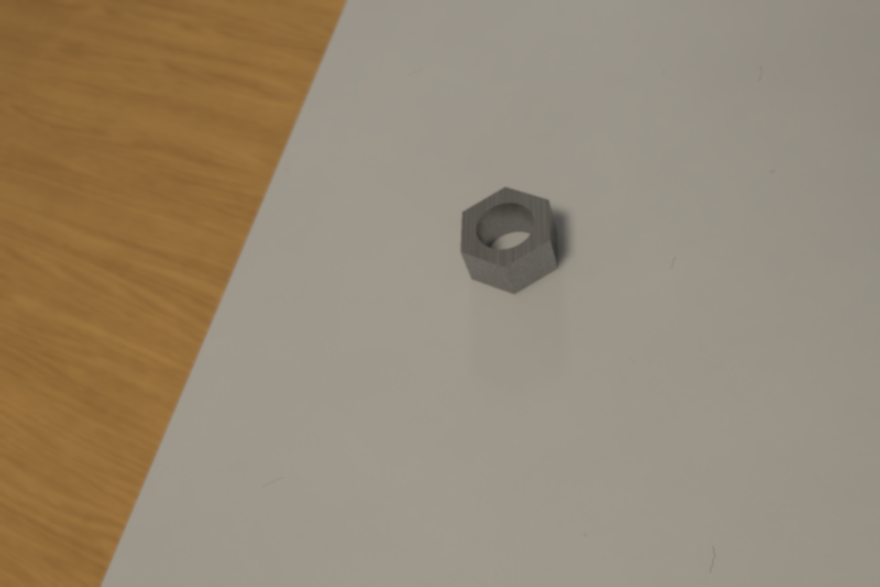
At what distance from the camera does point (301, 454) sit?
0.692 ft

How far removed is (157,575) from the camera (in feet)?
0.667

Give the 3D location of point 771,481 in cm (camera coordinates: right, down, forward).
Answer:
(5.9, 3.3, 18.2)

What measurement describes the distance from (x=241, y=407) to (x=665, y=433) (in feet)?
0.296

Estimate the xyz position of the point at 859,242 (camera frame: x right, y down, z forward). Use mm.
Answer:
(84, -10, 205)

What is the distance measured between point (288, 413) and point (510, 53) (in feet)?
0.366

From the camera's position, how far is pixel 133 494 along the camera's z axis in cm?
55.4

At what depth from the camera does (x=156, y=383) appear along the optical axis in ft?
1.952

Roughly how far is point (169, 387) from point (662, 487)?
450 mm

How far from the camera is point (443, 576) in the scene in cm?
18.7

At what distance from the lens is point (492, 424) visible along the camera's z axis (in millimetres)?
203

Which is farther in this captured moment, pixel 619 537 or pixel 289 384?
pixel 289 384

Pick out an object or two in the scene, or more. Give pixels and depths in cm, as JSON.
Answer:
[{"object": "nut", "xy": [504, 221], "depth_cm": 22.7}]

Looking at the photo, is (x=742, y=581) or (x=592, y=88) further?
(x=592, y=88)

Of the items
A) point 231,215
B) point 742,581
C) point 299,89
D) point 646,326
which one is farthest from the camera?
point 299,89

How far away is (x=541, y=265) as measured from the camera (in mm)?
217

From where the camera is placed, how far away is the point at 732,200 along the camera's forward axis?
0.219 meters

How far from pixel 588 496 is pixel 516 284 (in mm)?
50
